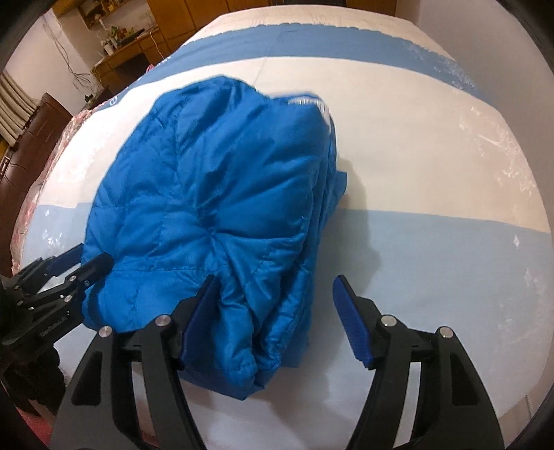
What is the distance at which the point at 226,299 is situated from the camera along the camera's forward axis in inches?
4.22

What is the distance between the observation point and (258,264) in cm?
11.3

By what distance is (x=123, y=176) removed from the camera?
14.7cm

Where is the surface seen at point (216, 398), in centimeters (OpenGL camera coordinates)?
(-5.9, -16.2, -15.2)

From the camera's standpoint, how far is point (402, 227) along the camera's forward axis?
19.0 cm

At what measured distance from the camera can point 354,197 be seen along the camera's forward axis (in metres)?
0.207

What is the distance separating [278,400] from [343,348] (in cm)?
7.7

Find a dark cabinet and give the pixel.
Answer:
(30,138)

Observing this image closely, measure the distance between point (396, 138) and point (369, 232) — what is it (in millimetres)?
142

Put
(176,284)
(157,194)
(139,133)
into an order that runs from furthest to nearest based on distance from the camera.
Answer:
1. (139,133)
2. (157,194)
3. (176,284)

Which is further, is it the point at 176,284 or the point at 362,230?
the point at 362,230

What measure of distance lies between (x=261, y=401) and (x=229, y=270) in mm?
140

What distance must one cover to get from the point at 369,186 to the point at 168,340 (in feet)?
0.714

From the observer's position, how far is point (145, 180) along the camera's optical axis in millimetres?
141

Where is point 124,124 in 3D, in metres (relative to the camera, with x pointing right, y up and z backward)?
(-0.320, 0.219, -0.322)

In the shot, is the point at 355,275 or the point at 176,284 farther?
the point at 355,275

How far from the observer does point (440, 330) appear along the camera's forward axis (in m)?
0.063

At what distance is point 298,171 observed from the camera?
0.372 feet
